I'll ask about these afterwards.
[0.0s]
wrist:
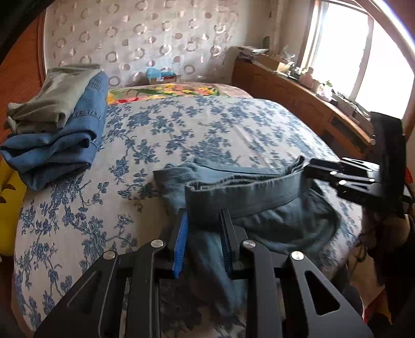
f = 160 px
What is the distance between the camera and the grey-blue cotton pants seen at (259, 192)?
13.8 centimeters
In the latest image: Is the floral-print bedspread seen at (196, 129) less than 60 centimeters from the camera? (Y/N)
Y
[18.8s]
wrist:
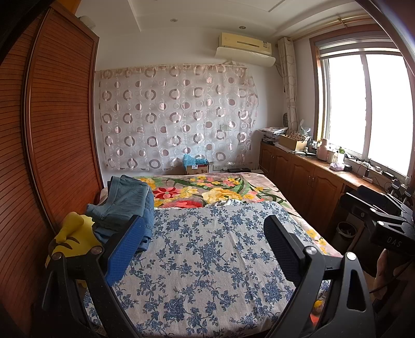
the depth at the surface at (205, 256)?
38.9 centimeters
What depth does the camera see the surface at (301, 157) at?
147.9 centimeters
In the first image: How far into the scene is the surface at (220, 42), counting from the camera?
145.9 centimeters
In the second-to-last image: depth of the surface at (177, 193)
15.5 centimeters
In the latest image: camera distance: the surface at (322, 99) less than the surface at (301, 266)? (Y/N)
N
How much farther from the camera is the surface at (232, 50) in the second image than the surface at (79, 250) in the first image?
143.0 centimeters
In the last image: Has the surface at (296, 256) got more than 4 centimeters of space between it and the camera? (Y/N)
Y
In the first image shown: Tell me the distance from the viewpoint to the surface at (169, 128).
26.8 centimeters
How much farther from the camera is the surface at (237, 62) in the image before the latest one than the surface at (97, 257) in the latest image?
163.8 centimeters
